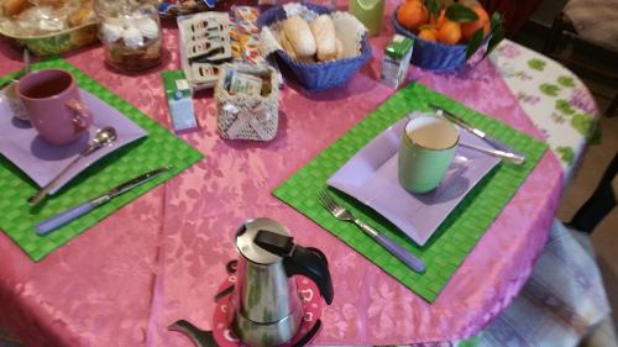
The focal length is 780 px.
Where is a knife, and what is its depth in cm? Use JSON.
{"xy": [95, 203], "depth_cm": 111.1}
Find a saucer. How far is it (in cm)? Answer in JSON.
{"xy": [399, 201], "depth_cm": 114.9}
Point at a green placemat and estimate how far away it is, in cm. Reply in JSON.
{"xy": [451, 227], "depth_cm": 112.6}
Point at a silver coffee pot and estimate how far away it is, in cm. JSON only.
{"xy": [272, 283], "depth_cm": 91.7}
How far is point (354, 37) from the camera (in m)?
1.359
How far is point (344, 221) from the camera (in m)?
1.122
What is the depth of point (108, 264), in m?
1.053
